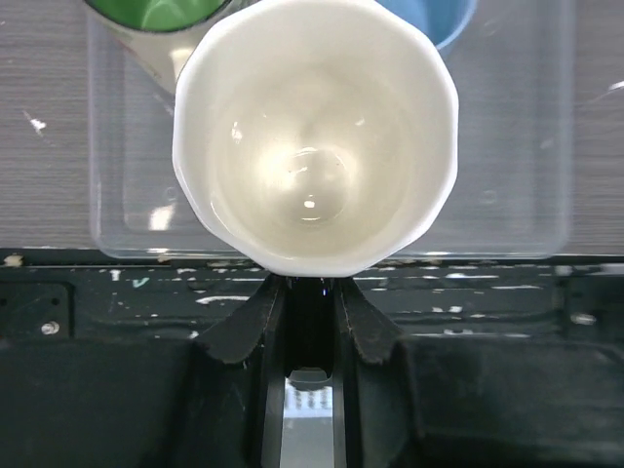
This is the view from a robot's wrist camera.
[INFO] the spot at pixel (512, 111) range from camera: 324 millimeters.
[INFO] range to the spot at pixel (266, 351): 86 millimeters.
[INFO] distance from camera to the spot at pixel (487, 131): 323 millimeters.
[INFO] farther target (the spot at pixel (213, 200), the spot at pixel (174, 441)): The spot at pixel (213, 200).
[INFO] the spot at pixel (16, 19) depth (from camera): 300 millimeters.
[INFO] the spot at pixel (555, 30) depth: 323 millimeters.
